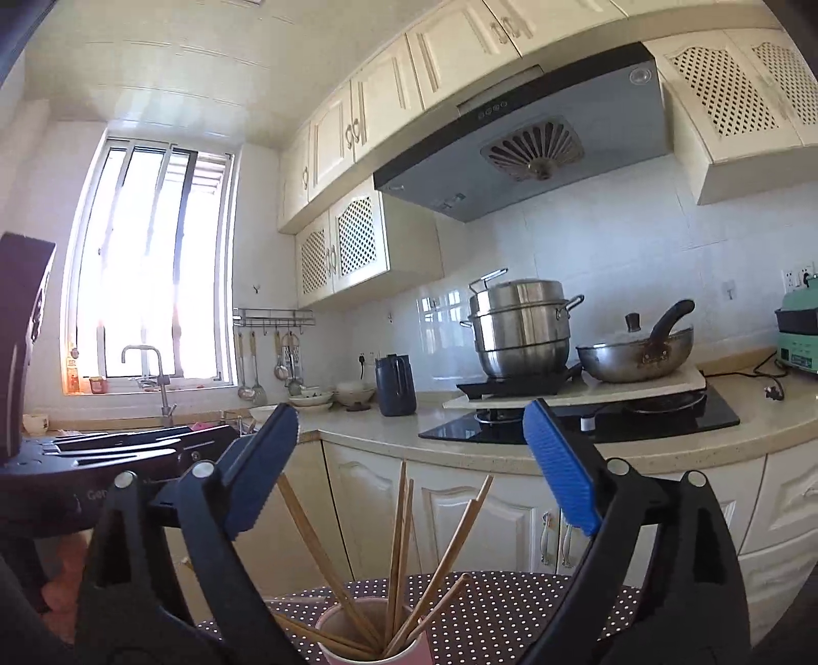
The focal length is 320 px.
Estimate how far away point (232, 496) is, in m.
0.063
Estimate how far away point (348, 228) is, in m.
1.359
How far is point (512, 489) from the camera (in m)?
0.542
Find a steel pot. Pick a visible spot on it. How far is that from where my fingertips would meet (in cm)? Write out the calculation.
Where the fingertips would meet: pixel (414, 402), depth ≈ 12.9 cm
Steel pot: pixel (518, 319), depth ≈ 76.3 cm
Forward = object depth − fingertip depth = 76.3 − 12.9 = 63.4 cm
Right of the fingertips ≈ 26.6 cm
Down from the fingertips ≈ -2.4 cm
Straight-line distance = √(forward² + right² + down²) = √(63.4² + 26.6² + (-2.4)²) = 68.8 cm
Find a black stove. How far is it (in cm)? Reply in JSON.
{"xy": [617, 421], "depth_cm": 56.8}
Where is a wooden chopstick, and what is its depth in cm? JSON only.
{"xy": [308, 534], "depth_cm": 20.7}
